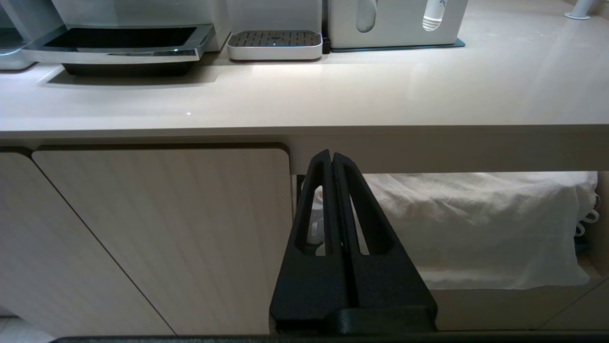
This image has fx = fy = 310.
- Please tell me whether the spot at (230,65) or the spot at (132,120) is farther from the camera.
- the spot at (230,65)
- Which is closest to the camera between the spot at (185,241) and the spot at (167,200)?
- the spot at (167,200)
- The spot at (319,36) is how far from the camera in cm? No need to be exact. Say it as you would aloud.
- sixty-four centimetres
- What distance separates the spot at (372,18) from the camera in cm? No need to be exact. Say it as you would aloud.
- sixty-two centimetres
